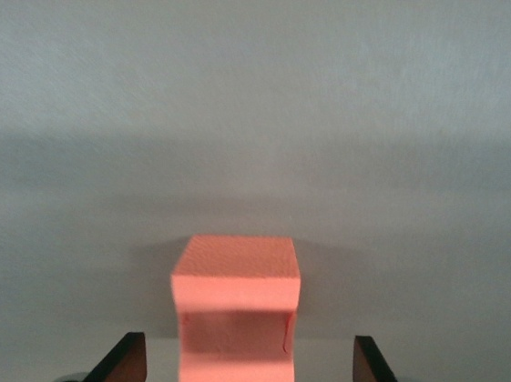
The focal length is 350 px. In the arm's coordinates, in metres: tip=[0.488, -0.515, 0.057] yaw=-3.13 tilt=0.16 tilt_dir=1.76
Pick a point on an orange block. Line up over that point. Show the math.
Orange block: pixel (238, 314)
Spot straight below the gripper: (250, 355)
Error right in the image ≈ -0.004 m
Error up in the image ≈ 0.022 m
Image right, in the arm's axes = (cos(yaw), sin(yaw)) = (cos(-3.13), sin(-3.13)) = (-1.000, -0.012)
Image up, in the arm's axes = (-sin(yaw), cos(yaw)) = (0.012, -1.000)
Move = error right × image right + error up × image up = -0.004 × (-1.000, -0.012) + 0.022 × (0.012, -1.000) = (0.004, -0.022) m
Goal = tip + move = (0.488, -0.515) + (0.004, -0.022) = (0.492, -0.537) m
Distance to move = √(0.004² + (-0.022)²) = 0.022 m
Lined up to begin with (within 0.02 m)? 0.022 ≥ 0.02, so no
